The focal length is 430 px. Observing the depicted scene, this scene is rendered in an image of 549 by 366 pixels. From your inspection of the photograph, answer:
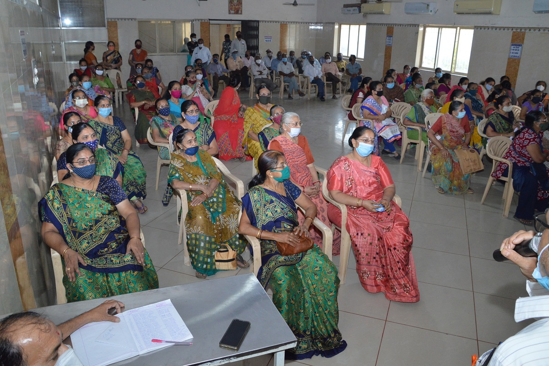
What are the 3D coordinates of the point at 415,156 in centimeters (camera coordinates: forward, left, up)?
(688, -227, 42)

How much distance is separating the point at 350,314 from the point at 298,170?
1.40 metres

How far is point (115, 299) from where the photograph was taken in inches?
78.1

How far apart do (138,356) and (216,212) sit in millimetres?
2112

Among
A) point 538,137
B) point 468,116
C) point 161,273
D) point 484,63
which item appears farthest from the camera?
point 484,63

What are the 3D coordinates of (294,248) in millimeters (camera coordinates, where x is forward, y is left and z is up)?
(2785, -132, -424)

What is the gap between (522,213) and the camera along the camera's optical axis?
188 inches

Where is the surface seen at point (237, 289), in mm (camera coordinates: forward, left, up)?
(2098, 180, -521)

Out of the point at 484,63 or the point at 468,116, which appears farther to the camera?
the point at 484,63

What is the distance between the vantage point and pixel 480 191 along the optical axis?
5684 millimetres

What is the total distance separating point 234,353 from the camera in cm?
168

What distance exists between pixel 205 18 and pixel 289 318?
41.7 ft

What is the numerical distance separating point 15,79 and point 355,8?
13263 millimetres

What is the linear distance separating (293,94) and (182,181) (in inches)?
403

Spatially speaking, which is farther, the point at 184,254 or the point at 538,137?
the point at 538,137

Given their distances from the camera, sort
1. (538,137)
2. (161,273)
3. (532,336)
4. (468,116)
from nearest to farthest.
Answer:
(532,336), (161,273), (538,137), (468,116)

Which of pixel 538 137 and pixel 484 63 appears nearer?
pixel 538 137

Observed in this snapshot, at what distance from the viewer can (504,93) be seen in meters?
6.85

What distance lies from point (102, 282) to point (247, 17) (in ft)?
43.8

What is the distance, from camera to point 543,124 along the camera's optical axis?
465cm

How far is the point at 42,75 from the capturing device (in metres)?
4.36

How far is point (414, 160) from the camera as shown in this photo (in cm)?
694

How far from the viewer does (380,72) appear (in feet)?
44.3
